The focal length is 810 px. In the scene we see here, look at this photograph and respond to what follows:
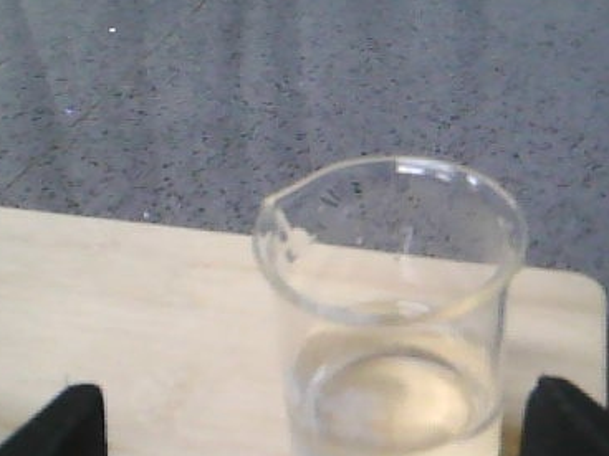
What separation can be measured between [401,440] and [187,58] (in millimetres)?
312

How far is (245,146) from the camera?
33.8 centimetres

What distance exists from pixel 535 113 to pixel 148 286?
189 millimetres

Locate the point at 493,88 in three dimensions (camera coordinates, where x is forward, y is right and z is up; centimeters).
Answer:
(36.2, 8.5, 6.3)

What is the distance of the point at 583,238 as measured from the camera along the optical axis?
266mm

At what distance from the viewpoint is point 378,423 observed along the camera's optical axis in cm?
14.1

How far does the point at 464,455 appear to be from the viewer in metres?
0.15

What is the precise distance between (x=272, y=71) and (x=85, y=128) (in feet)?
0.31

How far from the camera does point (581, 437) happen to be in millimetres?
94

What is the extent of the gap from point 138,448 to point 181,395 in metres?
0.02

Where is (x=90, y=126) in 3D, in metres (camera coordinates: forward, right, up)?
(0.363, -0.095, 0.045)

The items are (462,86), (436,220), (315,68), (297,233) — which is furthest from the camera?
(315,68)

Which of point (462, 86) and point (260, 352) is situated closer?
point (260, 352)

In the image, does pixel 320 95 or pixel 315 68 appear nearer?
pixel 320 95

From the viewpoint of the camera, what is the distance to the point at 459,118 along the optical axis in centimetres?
34.3

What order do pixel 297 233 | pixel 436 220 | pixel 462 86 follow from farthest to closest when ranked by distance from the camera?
pixel 462 86, pixel 297 233, pixel 436 220

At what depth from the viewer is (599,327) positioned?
0.20 meters

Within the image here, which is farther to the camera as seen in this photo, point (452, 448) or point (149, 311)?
point (149, 311)

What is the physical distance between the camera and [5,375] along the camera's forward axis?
0.21 meters

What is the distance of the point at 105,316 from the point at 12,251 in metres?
0.05

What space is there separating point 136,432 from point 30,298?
0.07 metres

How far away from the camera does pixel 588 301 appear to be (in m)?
0.21

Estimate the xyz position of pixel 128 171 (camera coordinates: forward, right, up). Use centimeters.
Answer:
(32.8, -7.1, 2.3)
